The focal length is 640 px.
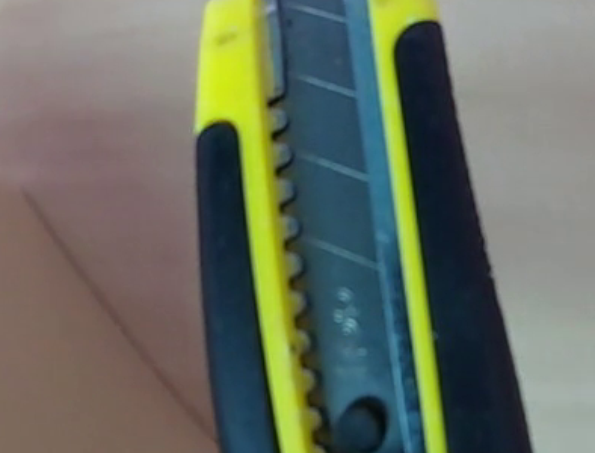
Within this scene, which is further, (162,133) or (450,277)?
(162,133)

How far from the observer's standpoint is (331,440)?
0.064 metres

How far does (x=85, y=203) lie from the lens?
335 mm

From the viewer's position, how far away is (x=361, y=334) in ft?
0.217

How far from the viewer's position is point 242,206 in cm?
6.7

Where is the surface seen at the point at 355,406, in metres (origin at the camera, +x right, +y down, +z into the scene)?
(0.006, 0.019, 0.064)

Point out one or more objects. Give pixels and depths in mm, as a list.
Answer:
- box (5, 360): 186 mm
- utility knife (337, 283): 68 mm

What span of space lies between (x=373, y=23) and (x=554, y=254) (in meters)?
0.214

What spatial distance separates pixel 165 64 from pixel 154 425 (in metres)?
0.198

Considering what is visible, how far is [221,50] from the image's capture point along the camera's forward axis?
0.237 ft

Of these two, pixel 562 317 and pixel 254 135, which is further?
pixel 562 317

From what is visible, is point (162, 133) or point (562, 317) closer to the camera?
point (562, 317)

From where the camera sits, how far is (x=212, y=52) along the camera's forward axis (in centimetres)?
7.3

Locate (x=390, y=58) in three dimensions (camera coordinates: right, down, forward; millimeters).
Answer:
(10, -18, 68)

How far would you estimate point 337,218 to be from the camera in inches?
2.72

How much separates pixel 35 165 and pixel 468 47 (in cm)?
25.3

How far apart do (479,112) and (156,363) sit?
19.2 centimetres

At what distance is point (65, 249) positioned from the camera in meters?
0.330
